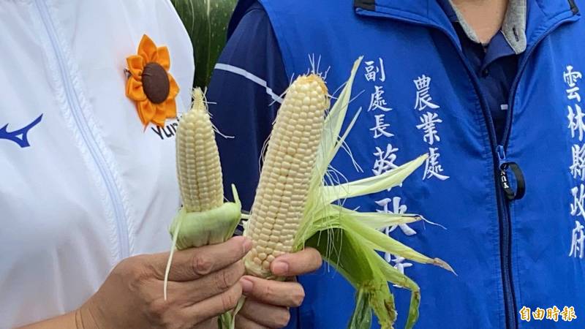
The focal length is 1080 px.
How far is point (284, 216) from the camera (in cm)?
82.8
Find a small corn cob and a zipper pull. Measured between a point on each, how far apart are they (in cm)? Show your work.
Small corn cob: pixel (201, 187), depth: about 77.6 cm
Zipper pull: pixel (504, 176), depth: about 101.9 cm
Offset in the image plane: about 26.5 cm
Depth offset = 101.9 - 77.6 = 24.3 cm
Distance = sqrt(offset in the image plane^2 + depth offset^2) = sqrt(26.5^2 + 24.3^2) = 36.0 cm
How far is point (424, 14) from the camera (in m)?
1.001
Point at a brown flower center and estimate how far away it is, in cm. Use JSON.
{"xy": [155, 82], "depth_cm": 98.5}
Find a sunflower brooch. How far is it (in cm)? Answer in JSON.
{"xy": [151, 83], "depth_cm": 97.7}
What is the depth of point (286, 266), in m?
0.836
